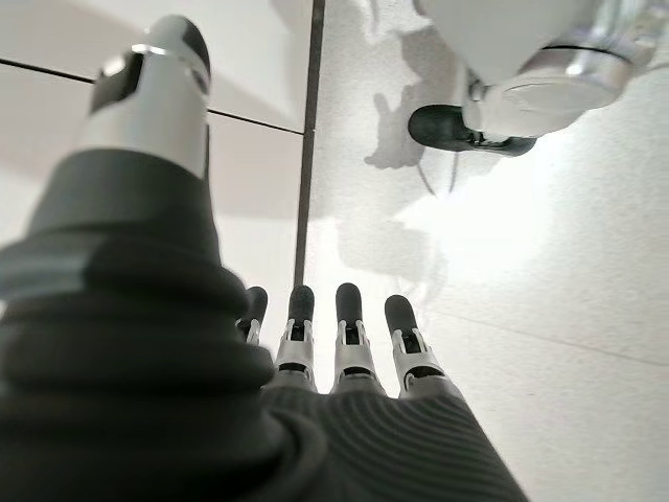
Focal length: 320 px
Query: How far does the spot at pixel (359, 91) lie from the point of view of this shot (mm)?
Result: ~582 mm.
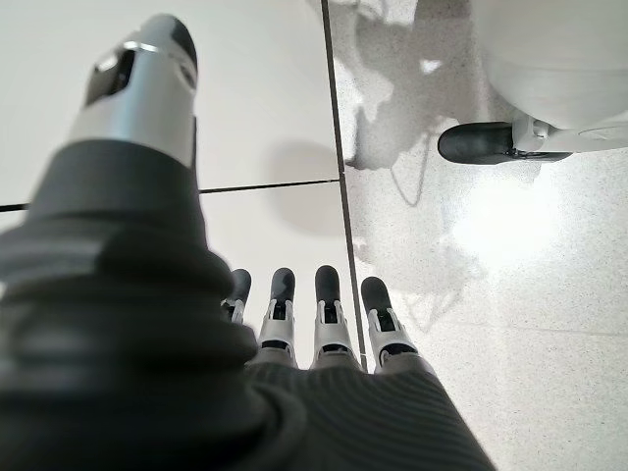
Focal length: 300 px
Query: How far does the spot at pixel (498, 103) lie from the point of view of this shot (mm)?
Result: ~509 mm.
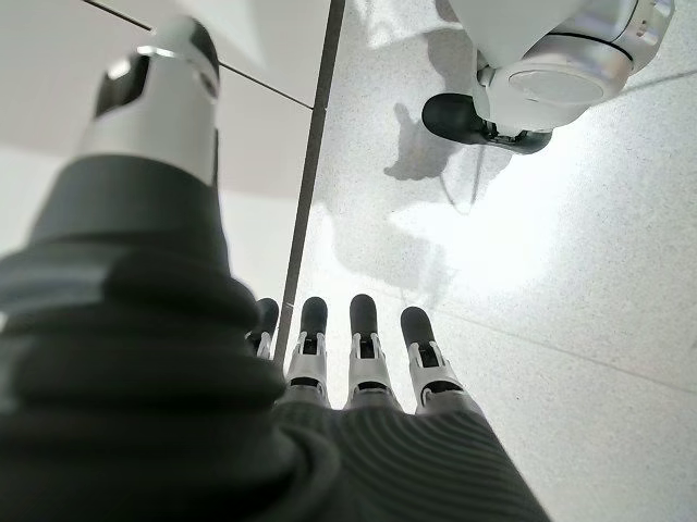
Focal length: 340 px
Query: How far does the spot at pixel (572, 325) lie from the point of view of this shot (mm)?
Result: ~555 mm.
